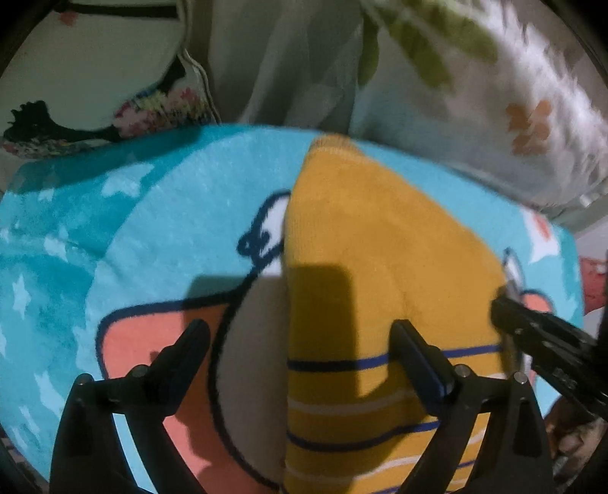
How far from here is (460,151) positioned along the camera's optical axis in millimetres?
180

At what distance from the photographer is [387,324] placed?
0.361 ft

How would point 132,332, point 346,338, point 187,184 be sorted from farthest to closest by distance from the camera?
1. point 187,184
2. point 132,332
3. point 346,338

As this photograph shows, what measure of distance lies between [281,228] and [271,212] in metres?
0.01

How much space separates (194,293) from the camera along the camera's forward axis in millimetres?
144

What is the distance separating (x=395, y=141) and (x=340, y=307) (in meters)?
0.19

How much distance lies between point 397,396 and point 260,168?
183 mm

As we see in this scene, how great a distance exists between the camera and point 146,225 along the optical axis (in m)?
0.15

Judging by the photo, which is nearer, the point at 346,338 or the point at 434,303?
the point at 346,338

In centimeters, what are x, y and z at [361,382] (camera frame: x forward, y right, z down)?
(9.6, 2.9, 6.0)

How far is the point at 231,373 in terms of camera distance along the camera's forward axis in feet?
0.43

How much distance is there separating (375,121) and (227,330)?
229mm

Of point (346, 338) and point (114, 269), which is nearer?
point (346, 338)

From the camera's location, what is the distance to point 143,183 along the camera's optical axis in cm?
16.1

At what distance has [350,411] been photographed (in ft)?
0.29

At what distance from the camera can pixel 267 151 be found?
18.5 centimetres

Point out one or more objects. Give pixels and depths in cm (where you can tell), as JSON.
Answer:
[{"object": "floral cushion", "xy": [95, 76]}, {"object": "turquoise cartoon blanket", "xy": [114, 247], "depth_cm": 14.3}, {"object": "small mustard-yellow garment", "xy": [380, 266], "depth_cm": 12.5}]

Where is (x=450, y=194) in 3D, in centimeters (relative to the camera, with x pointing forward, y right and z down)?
(20.1, 15.6, -6.2)
